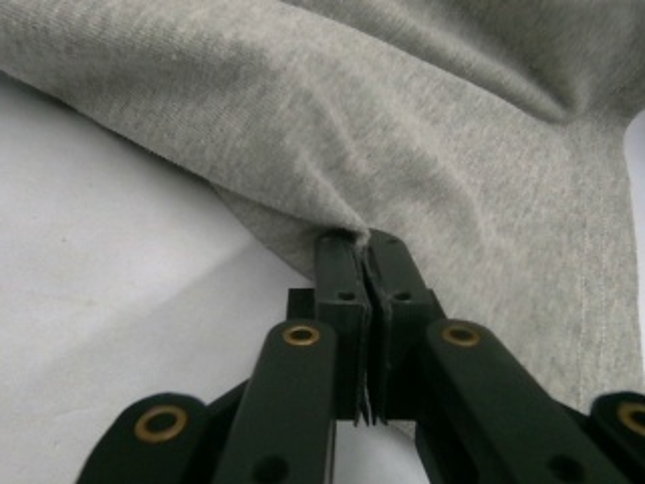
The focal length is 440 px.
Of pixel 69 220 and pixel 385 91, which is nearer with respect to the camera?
pixel 69 220

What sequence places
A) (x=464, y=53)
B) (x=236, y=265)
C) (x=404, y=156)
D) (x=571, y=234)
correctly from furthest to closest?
(x=464, y=53), (x=571, y=234), (x=404, y=156), (x=236, y=265)

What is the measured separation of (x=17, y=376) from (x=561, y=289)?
0.141 meters

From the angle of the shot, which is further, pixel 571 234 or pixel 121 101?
pixel 571 234

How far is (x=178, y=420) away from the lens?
2.16 inches

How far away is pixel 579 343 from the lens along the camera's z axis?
0.120 m

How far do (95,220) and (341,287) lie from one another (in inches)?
2.57

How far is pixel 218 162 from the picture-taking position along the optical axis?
93 mm

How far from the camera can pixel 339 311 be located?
73 millimetres

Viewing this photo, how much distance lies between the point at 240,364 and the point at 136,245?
3.9 centimetres

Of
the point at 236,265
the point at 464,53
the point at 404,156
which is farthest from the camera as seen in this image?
the point at 464,53

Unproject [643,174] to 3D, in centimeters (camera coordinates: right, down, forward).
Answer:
(14.4, -3.0, 19.9)

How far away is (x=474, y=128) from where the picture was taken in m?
0.159

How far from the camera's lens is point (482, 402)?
0.176 feet

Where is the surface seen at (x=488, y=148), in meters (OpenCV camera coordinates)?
(0.060, -0.034, 0.159)

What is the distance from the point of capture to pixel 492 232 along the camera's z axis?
0.431ft

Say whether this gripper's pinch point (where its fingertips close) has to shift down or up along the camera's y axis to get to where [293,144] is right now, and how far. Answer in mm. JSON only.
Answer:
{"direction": "up", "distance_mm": 28}

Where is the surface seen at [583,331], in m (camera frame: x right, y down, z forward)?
(0.073, 0.025, 0.124)

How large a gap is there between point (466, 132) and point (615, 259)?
7.0 centimetres

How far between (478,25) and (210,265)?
0.516 ft

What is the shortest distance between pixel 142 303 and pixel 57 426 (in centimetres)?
2.9

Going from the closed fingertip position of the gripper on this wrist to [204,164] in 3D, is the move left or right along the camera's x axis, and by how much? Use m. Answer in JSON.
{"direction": "left", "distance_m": 0.033}

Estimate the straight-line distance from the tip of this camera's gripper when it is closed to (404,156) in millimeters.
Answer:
37

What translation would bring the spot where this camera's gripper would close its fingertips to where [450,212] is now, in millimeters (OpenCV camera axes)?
(29, -15, 13)

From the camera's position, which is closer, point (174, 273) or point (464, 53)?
point (174, 273)

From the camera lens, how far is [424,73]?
0.162 meters

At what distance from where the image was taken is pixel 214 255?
4.01 inches
